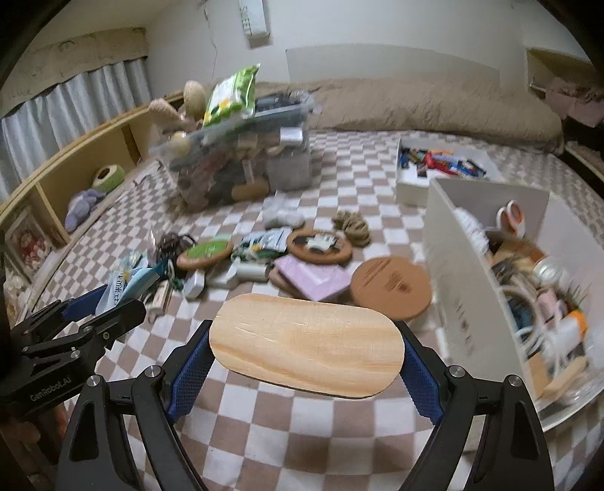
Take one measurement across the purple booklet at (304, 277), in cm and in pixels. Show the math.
Actual size ≈ 8.5 cm
Endpoints: (280, 272), (347, 288)
Size in pixels = √((347 − 280)² + (288 − 272)²) = 69 px
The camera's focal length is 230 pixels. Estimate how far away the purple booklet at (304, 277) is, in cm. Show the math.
Depth = focal length × actual size ÷ size in pixels = 230 × 8.5 ÷ 69 = 28.3 cm
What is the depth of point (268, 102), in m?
0.412
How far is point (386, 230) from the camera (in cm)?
36.9
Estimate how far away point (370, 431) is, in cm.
16.7
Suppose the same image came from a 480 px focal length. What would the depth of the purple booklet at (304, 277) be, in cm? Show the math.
Depth = focal length × actual size ÷ size in pixels = 480 × 8.5 ÷ 69 = 59.1 cm
